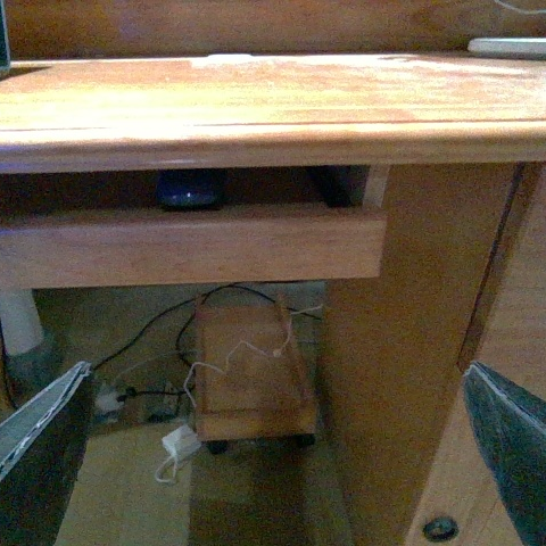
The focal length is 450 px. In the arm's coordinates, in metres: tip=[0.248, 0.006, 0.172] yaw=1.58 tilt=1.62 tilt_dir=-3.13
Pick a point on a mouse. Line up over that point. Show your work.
Mouse: pixel (189, 191)
Where the gripper would land: (273, 380)
Gap right in the picture ≈ -0.043 m
Gap up in the picture ≈ 0.229 m
Picture right, in the arm's axes = (cos(yaw), sin(yaw)) = (cos(1.58), sin(1.58)) = (-0.009, 1.000)
Picture up, in the arm's axes = (-sin(yaw), cos(yaw)) = (-1.000, -0.009)
Move = gap right × picture right + gap up × picture up = -0.043 × (-0.009, 1.000) + 0.229 × (-1.000, -0.009) = (-0.229, -0.045) m
Target = tip + move = (0.248, 0.006) + (-0.229, -0.045) = (0.019, -0.039) m
Distance to move = √((-0.229)² + (-0.045)²) = 0.233 m
Lined up to begin with (within 0.02 m)? 0.233 ≥ 0.02, so no
